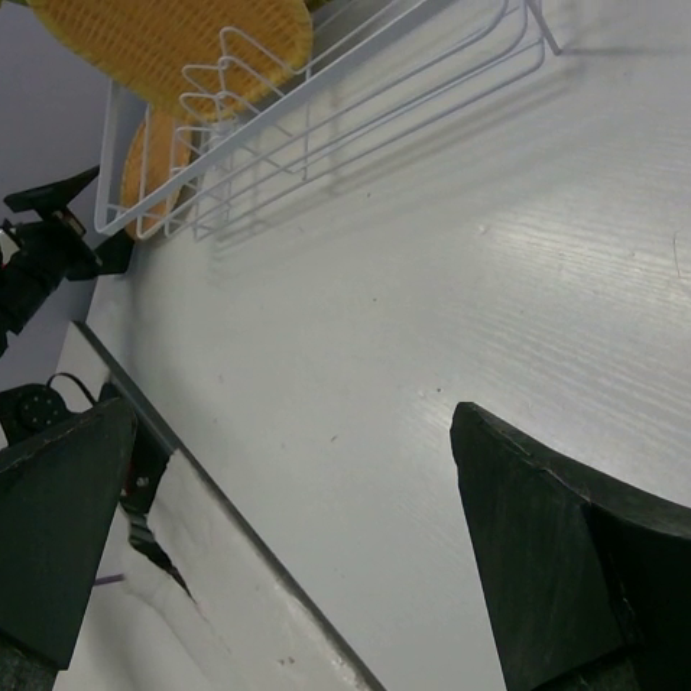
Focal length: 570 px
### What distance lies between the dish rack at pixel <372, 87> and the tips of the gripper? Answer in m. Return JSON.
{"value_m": 0.350}

